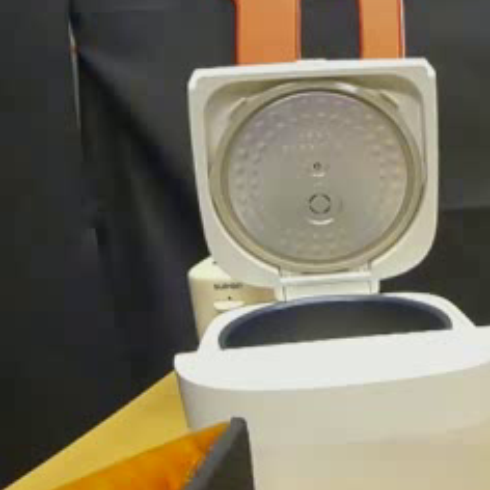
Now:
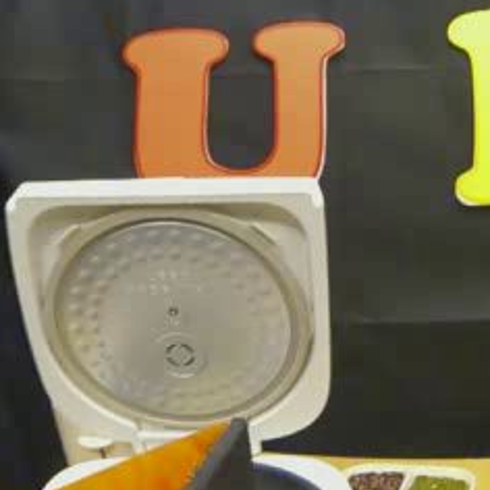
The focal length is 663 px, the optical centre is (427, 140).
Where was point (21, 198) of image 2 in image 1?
[200, 78]
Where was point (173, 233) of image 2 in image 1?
[320, 101]
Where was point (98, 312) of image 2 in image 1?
[257, 169]
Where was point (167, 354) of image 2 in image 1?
[309, 204]
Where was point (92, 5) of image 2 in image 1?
out of view
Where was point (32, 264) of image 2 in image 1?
[205, 133]
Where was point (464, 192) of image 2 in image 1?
out of view
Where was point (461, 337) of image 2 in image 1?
out of view
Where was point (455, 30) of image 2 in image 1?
out of view
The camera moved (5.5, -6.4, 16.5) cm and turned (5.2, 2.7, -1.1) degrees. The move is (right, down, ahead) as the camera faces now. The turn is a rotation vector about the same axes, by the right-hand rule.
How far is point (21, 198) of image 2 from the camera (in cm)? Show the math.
In image 1: (200, 78)
Lens distortion: too large to triangulate
Estimated depth ≈ 41.3 cm
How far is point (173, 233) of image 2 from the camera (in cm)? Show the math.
In image 1: (320, 101)
Lens distortion: too large to triangulate
Estimated depth ≈ 45.6 cm
